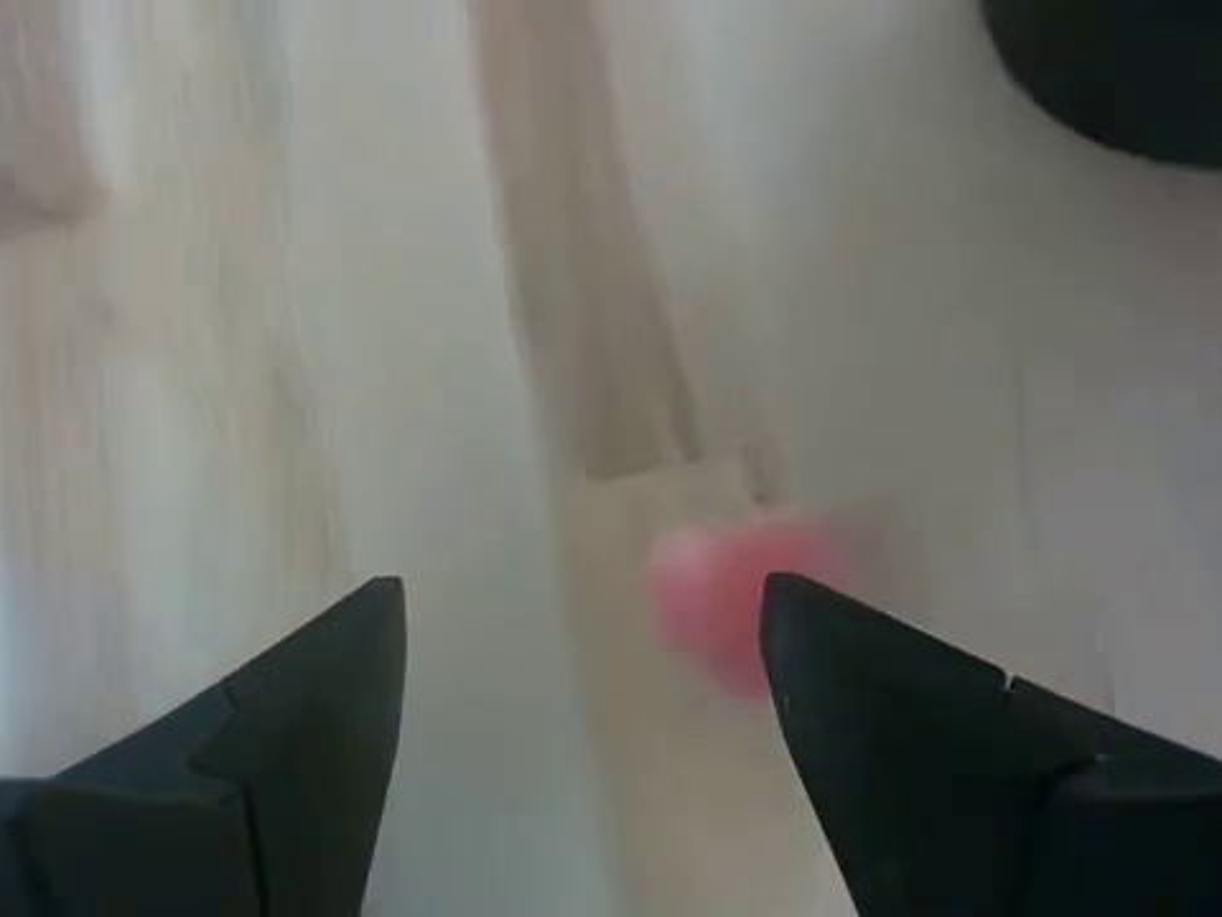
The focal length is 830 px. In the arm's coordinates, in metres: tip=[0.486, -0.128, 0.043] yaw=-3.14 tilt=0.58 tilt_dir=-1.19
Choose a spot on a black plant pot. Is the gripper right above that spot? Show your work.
Black plant pot: pixel (1179, 77)
Where the gripper would land: (622, 603)
Gap right in the image ≈ 0.087 m
Gap up in the image ≈ 0.077 m
Image right, in the arm's axes = (cos(yaw), sin(yaw)) = (cos(-3.14), sin(-3.14)) = (-1.000, -0.002)
Image up, in the arm's axes = (-sin(yaw), cos(yaw)) = (0.002, -1.000)
Move = gap right × image right + gap up × image up = 0.087 × (-1.000, -0.002) + 0.077 × (0.002, -1.000) = (-0.087, -0.077) m
New position = tip + move = (0.486, -0.128) + (-0.087, -0.077) = (0.399, -0.205) m
Length of the move = √((-0.087)² + (-0.077)²) = 0.116 m
Lined up (within 0.02 m)? 0.116 ≥ 0.02, so no
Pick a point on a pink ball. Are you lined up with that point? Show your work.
Pink ball: pixel (711, 561)
Where the gripper would land: (622, 603)
Gap right in the image ≈ 0.017 m
Gap up in the image ≈ 0.008 m
Image right, in the arm's axes = (cos(yaw), sin(yaw)) = (cos(-3.14), sin(-3.14)) = (-1.000, -0.002)
Image up, in the arm's axes = (-sin(yaw), cos(yaw)) = (0.002, -1.000)
Move = gap right × image right + gap up × image up = 0.017 × (-1.000, -0.002) + 0.008 × (0.002, -1.000) = (-0.017, -0.008) m
New position = tip + move = (0.486, -0.128) + (-0.017, -0.008) = (0.469, -0.136) m
Length of the move = √((-0.017)² + (-0.008)²) = 0.019 m
Lined up (within 0.02 m)? 0.019 < 0.02, so yes
